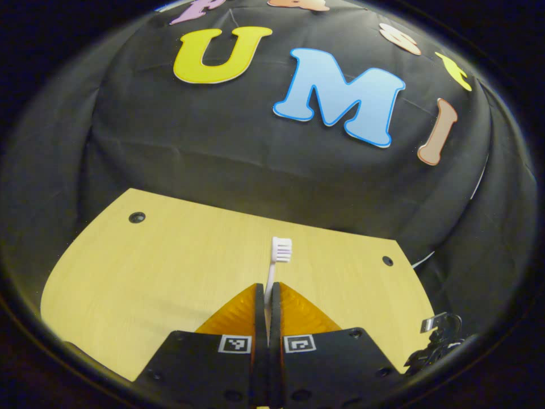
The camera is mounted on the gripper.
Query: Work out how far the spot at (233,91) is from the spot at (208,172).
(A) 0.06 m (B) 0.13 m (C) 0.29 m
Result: (C)
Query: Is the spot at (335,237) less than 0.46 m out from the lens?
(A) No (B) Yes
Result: (A)
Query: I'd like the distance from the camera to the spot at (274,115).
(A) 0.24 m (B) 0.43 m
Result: (B)
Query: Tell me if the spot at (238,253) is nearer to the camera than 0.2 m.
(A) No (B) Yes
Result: (A)
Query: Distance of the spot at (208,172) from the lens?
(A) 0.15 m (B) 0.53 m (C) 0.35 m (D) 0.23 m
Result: (B)
